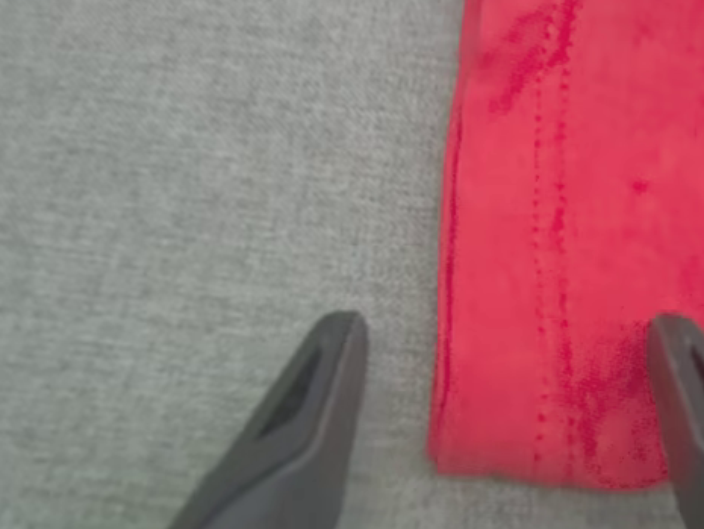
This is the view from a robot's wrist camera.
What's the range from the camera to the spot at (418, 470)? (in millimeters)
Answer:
103
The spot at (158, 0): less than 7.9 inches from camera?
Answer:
Yes.
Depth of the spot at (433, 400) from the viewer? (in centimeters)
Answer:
10.4
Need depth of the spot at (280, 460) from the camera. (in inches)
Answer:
3.2
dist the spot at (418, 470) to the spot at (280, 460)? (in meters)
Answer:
0.029
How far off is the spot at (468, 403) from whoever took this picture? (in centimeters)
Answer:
10.2
